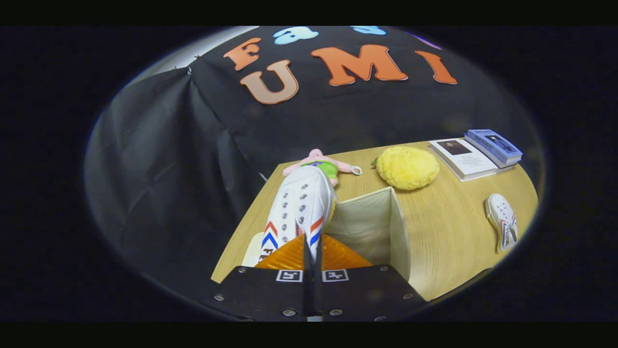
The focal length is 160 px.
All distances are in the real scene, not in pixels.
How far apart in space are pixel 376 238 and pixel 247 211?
415mm

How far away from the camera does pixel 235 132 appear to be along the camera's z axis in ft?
2.605

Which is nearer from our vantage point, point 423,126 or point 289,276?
point 289,276

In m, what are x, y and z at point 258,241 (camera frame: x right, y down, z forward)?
(-0.143, 0.184, 0.366)

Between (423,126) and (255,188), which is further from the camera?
(255,188)

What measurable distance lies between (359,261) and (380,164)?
364 millimetres

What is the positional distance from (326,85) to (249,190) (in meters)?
0.798

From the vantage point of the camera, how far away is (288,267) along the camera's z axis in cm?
8.2

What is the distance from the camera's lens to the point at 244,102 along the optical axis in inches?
26.66

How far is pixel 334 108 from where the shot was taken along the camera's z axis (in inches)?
25.24

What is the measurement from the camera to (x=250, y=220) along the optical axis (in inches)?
18.00

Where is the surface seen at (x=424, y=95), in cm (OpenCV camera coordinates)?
(49.5, -43.2, 47.7)

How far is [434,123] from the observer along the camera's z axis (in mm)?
550

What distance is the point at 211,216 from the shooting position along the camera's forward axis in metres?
0.708

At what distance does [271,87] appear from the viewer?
0.611 m

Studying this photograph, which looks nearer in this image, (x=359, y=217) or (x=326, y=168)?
(x=359, y=217)

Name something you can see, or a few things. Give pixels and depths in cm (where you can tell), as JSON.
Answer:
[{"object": "open storage box", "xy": [381, 224], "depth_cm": 26.6}, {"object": "white lace-up shoe", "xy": [301, 205]}, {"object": "yellow plush cushion", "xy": [407, 167], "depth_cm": 31.7}, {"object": "wooden table", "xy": [449, 241]}]

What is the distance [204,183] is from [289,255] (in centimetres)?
81.7
